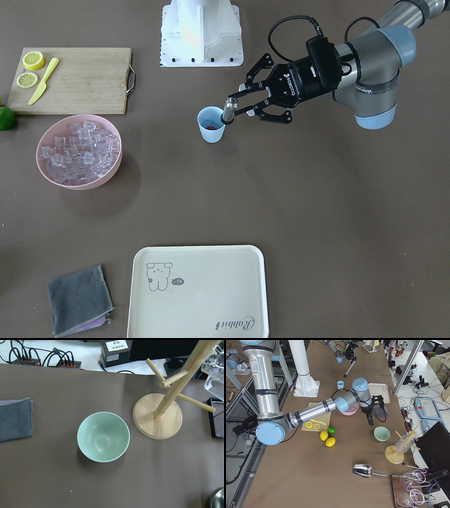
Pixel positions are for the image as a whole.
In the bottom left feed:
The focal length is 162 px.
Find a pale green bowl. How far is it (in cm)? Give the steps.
Location: (103, 437)
Edge pixels: (77, 437), (129, 437)
Size in pixels = 129 - 77 = 52 px
Real size ≈ 13.3 cm
Distance from the camera = focal length · real size / size in pixels = 162 · 13.3 / 52 = 41.4 cm
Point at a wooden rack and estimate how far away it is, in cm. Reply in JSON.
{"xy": [158, 415], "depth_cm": 46.4}
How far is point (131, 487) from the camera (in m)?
0.421
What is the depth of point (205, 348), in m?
0.239
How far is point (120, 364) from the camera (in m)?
0.691
